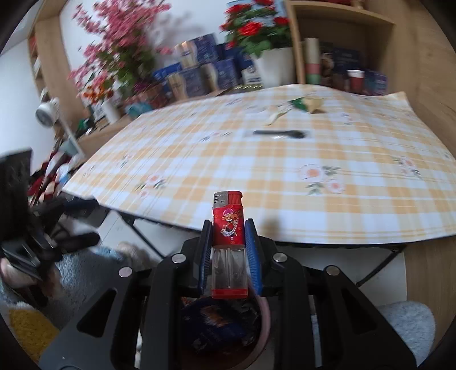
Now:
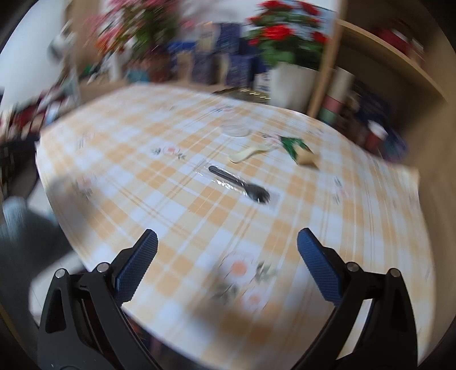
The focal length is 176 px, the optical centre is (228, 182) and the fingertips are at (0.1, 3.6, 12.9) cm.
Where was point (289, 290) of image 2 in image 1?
[353, 174]
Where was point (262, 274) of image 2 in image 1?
[329, 171]
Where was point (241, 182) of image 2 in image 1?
[282, 132]
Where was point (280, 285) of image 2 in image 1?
[345, 173]
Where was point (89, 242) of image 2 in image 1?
[184, 209]
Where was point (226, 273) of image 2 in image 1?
[306, 178]
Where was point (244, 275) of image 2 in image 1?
[318, 175]
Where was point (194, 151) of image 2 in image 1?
[235, 128]
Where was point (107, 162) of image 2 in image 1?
[165, 160]
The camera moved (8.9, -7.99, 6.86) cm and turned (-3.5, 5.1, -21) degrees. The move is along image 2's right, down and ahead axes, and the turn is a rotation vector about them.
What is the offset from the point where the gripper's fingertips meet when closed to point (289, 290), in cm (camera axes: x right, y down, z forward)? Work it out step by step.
Match in image 1: (353, 174)
Lens distortion: too large to triangulate
Estimated depth: about 15.6 cm
Right of the camera: about 6.7 cm
Down from the camera: about 11.7 cm
Offset = (right, down, depth) - fingertips = (6.7, 11.7, 15.6) - (0.1, 3.6, 12.9) = (6.6, 8.1, 2.7) cm
Between the fingers? no
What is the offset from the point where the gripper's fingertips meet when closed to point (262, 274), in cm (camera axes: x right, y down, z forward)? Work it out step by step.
Match in image 1: (329, 171)
Lens distortion: too large to triangulate
Estimated depth: about 17.0 cm
Right of the camera: about 3.7 cm
Down from the camera: about 10.0 cm
Offset = (right, down, depth) - fingertips = (3.7, 10.0, 17.0) - (0.1, 3.6, 12.9) = (3.6, 6.4, 4.1) cm
Between the fingers? no
